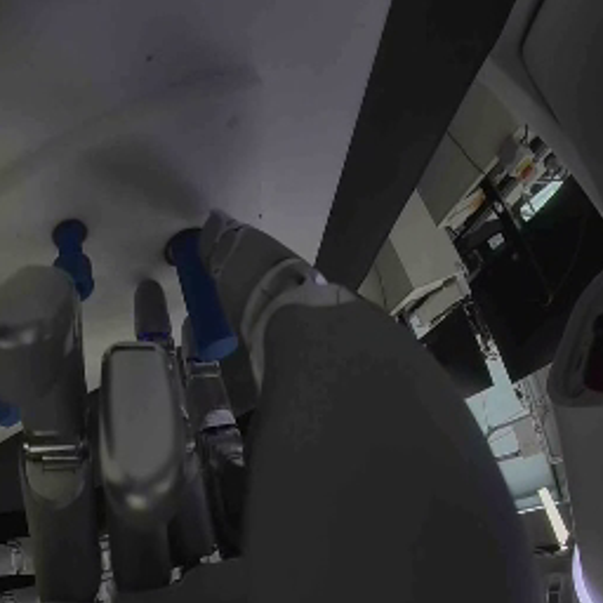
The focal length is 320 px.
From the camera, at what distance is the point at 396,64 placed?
124 millimetres

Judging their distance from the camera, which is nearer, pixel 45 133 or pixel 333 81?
pixel 45 133

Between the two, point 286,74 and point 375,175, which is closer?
point 286,74

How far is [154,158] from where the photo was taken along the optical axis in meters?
0.095

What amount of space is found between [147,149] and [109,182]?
0.015 m

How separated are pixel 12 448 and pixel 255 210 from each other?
265mm

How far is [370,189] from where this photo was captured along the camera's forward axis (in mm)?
199

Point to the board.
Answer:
(22, 67)

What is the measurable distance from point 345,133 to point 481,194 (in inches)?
43.76

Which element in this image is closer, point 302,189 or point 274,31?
point 274,31

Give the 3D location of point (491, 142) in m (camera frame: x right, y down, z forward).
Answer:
(0.569, -0.399, 0.842)

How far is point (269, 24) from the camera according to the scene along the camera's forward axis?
8.6 centimetres

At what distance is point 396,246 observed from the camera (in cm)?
142.0

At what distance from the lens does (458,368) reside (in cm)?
160.9

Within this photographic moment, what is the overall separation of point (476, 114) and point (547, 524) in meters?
3.745

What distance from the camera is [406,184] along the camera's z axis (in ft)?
0.715

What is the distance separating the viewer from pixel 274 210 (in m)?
0.161

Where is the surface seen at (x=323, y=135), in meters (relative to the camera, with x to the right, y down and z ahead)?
(0.011, -0.060, 0.138)
